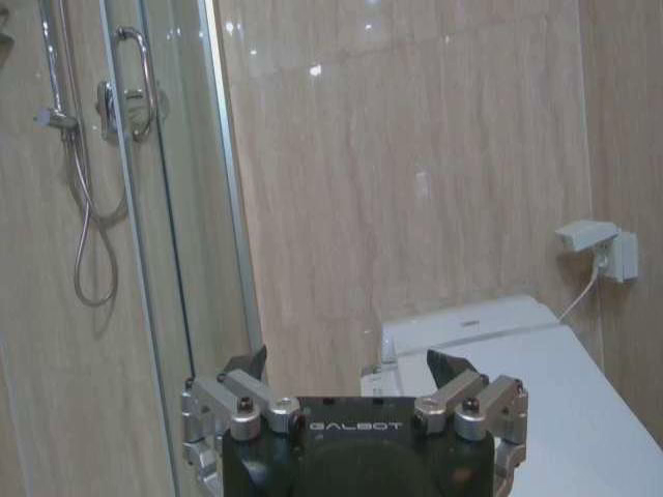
I want to know how far the spot at pixel (247,84) is from the camera. -> roughly 107.0 cm
Camera distance of the spot at pixel (181,264)? -> roughly 78.7 cm
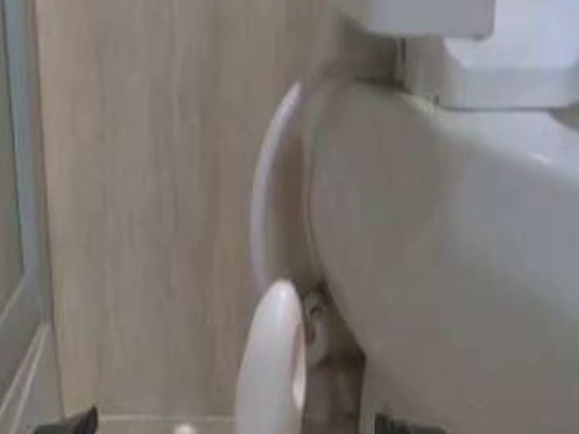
I want to know how far the spot at pixel (518,40) is from the camera. -> roughly 44.4 cm
Camera distance of the spot at pixel (167,382)? -> roughly 84.1 cm
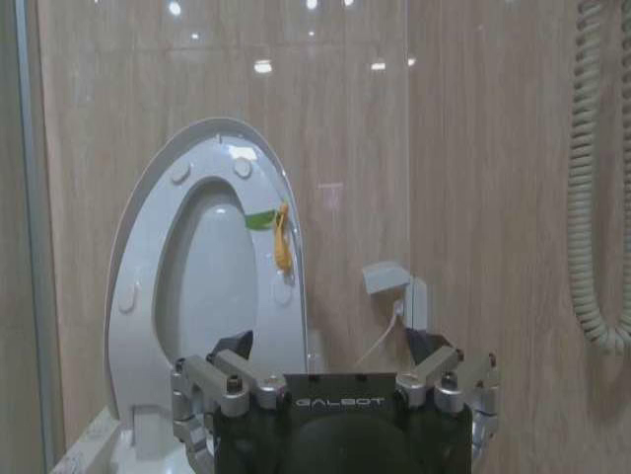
I want to know how far the spot at pixel (462,217) is from the camera. -> roughly 61.0 cm
Camera distance of the spot at pixel (351,172)? -> roughly 94.7 cm
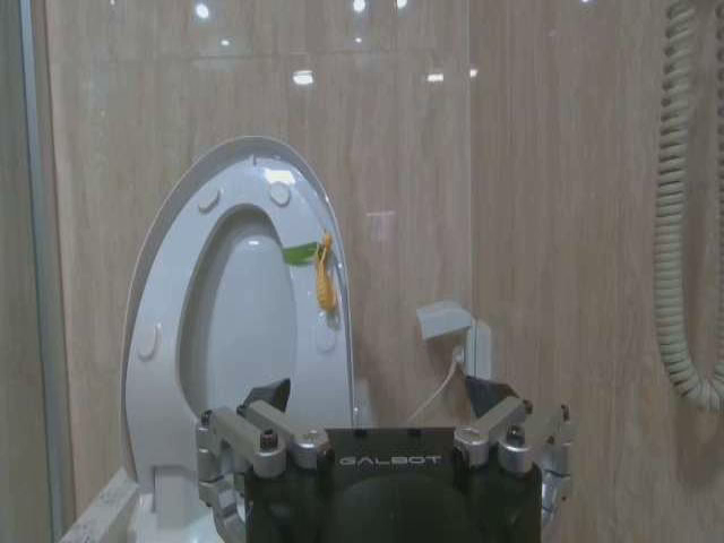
I want to know how far the spot at pixel (639,240) is from the camera. -> roughly 37.3 cm
Camera distance of the spot at pixel (327,333)? -> roughly 59.1 cm
